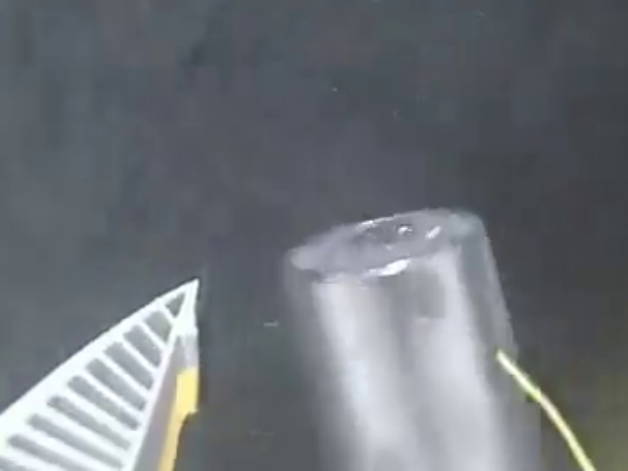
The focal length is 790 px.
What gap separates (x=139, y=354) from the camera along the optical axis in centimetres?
11.2

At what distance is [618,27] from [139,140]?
108 millimetres

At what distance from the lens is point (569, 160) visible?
17.6cm

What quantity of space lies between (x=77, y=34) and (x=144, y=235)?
48mm

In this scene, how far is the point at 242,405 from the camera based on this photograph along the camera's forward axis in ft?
0.642

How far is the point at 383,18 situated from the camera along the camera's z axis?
171 mm

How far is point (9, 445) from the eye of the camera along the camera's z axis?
9.3cm

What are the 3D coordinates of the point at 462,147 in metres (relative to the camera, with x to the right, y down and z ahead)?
(0.033, -0.019, 0.177)

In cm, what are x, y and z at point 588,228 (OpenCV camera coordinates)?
(6.1, -0.2, 18.0)

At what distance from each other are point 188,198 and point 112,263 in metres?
0.025

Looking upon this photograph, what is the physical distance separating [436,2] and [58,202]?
9.8 centimetres

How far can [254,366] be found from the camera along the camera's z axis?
19.3cm

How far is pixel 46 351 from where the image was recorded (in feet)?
0.642

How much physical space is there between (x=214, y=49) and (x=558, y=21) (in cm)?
7.5

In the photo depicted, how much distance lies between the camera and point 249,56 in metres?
0.175

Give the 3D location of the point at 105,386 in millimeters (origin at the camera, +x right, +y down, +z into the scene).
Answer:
(-28, 20, 106)

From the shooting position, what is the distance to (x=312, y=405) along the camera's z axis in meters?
0.193

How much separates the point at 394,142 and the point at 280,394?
0.067 m
